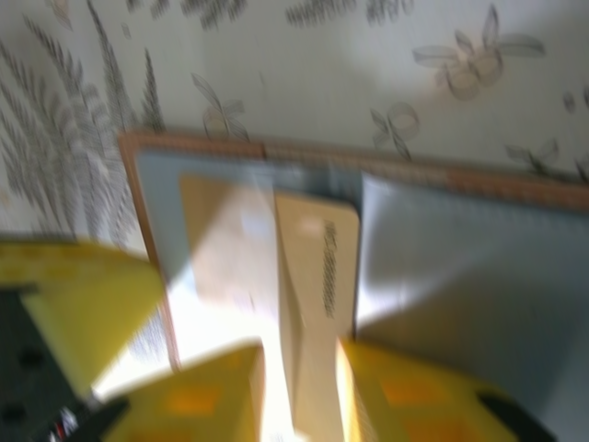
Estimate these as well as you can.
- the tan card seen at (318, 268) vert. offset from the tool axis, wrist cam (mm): 24 up
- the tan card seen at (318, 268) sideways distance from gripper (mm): 4 right
